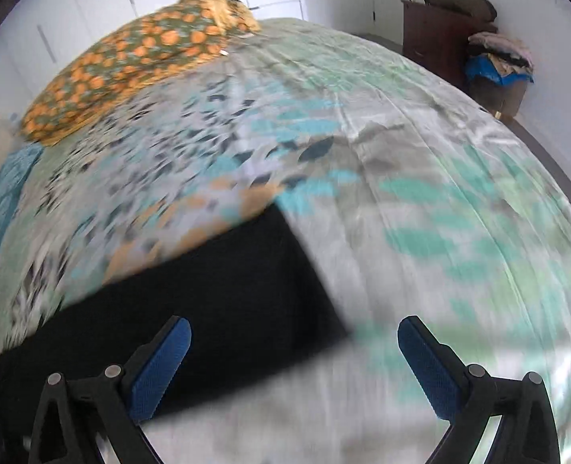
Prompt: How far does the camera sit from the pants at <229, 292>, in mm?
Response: 188

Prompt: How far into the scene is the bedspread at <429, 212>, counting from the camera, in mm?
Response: 186

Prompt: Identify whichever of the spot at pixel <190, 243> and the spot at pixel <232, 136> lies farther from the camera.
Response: spot at pixel <232, 136>

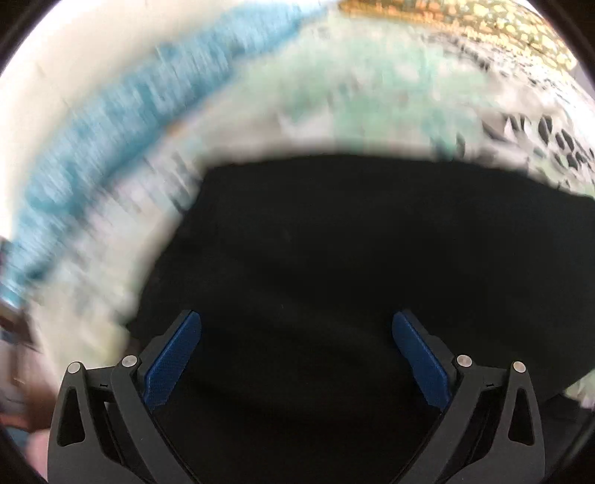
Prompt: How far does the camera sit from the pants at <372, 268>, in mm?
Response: 118

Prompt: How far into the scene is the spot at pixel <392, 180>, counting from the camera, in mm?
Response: 149

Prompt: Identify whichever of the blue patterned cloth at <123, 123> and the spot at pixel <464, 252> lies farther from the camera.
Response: blue patterned cloth at <123, 123>

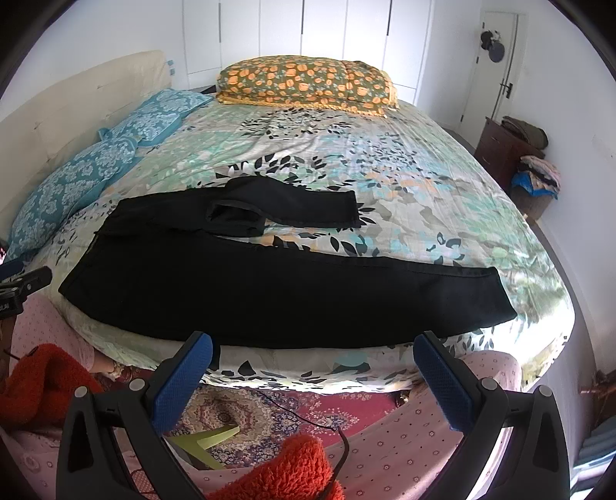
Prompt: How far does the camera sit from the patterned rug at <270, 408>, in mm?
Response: 622

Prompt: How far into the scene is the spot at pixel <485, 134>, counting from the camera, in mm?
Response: 1384

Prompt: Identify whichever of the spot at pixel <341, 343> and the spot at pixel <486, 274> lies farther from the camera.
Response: spot at pixel <486, 274>

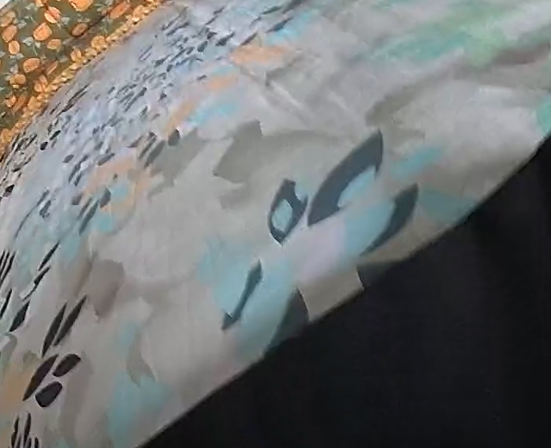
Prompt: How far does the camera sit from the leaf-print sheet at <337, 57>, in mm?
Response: 327

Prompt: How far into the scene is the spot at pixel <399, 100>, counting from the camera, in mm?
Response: 251

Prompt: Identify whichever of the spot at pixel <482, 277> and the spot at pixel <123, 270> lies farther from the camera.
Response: spot at pixel <123, 270>

